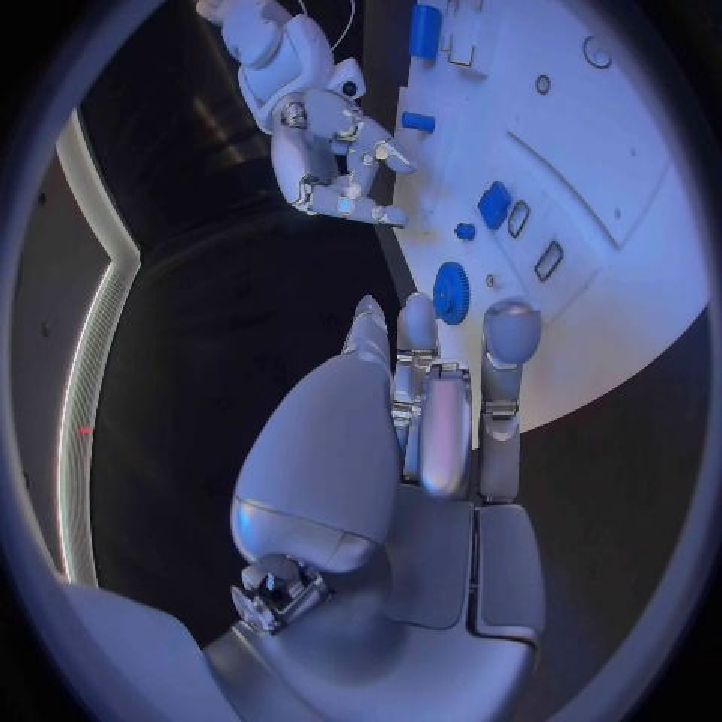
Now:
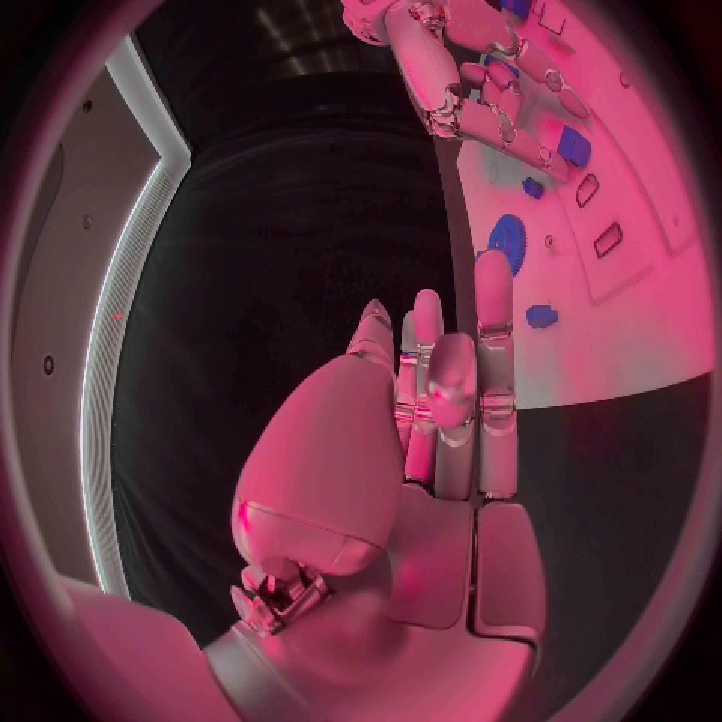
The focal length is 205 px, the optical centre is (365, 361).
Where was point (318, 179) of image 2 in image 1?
[264, 264]
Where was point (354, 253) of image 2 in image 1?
[308, 331]
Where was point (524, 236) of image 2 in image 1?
[465, 280]
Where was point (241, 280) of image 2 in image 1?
[201, 379]
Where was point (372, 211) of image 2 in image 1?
[319, 285]
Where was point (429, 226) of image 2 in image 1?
[375, 286]
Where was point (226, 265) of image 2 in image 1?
[184, 365]
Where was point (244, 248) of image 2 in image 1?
[200, 346]
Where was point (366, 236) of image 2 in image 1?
[317, 312]
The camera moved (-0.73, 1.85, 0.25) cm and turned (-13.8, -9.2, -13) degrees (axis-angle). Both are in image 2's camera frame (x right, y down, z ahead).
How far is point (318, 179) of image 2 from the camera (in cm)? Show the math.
In image 1: (264, 264)
Lens distortion: too large to triangulate
Estimated depth ≈ 68.8 cm
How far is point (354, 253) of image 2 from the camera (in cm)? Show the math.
In image 1: (308, 331)
Lens distortion: too large to triangulate
Estimated depth ≈ 62.7 cm
